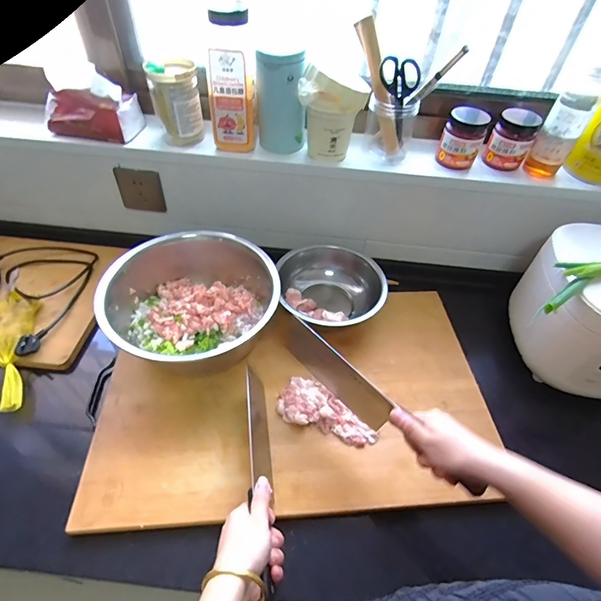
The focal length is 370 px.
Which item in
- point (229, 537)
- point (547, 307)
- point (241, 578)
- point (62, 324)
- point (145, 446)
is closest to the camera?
point (241, 578)

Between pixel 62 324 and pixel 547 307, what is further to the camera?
pixel 62 324

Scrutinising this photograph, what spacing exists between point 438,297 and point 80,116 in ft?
2.42

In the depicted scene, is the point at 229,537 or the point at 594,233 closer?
the point at 229,537

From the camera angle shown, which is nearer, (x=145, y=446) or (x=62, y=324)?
(x=145, y=446)

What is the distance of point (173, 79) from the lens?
591 mm

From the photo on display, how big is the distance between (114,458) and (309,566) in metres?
0.30

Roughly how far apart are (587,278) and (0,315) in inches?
36.22

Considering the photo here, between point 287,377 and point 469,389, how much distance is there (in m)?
0.30

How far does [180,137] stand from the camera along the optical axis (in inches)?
26.26

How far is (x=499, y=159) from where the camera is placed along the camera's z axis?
0.65 m

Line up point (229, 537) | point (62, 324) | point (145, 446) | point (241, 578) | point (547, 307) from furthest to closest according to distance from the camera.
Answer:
point (62, 324) > point (145, 446) > point (547, 307) > point (229, 537) > point (241, 578)

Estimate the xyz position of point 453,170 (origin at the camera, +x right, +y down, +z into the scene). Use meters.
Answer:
(0.267, -0.227, 0.655)

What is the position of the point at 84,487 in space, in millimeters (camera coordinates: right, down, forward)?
(-281, 244, 487)

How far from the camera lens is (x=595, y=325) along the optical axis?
507mm

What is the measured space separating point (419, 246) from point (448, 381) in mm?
285

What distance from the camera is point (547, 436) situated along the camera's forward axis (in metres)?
0.73

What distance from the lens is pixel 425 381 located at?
2.061 feet

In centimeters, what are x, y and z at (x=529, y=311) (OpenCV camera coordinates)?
(38.4, 1.8, 62.7)

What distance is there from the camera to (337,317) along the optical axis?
662mm

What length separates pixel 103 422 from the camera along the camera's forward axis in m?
0.55

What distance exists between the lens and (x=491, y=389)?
2.542ft

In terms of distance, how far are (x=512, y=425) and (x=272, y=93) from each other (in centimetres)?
77.1
